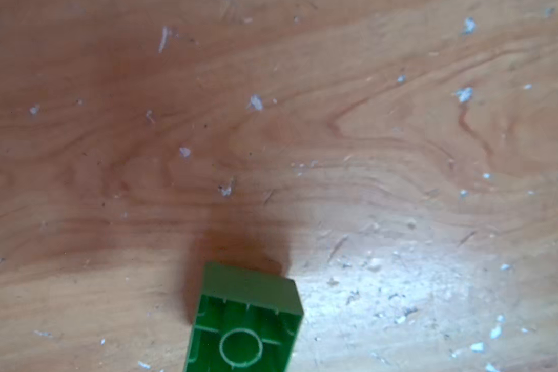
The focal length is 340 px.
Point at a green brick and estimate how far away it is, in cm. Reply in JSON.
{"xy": [250, 310], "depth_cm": 10.8}
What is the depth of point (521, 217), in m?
0.118
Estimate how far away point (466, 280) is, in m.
0.125
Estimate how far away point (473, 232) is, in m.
0.120
